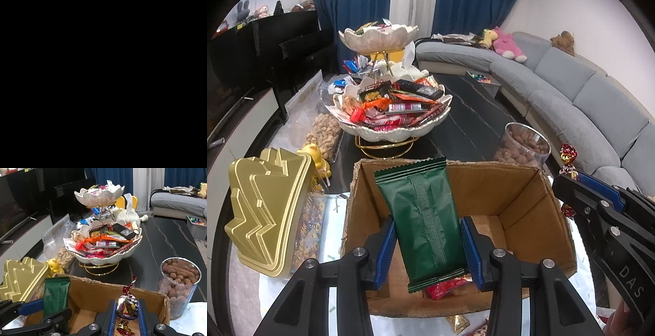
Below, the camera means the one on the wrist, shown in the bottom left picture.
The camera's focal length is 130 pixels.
> What's the depth of the twist-wrapped foil candy at x=127, y=308 in this frame in cm?
10.7 centimeters
> What's the depth of the spot at x=188, y=230 in this frame in cm?
66.1 centimeters
> What's the depth of the spot at x=205, y=260 in this frame in cm?
94.8 centimeters
> What's the depth of the spot at x=131, y=311 in this frame in cm?
10.6 centimeters
> What's the depth of the box at x=102, y=293 in this frame in cm?
24.0 centimeters
> What's the depth of the spot at x=159, y=235 in this frame in cm?
63.6 centimeters
> I need to know: is the spot at x=91, y=332 nearer the camera than the spot at x=152, y=199 is? True or false?
true
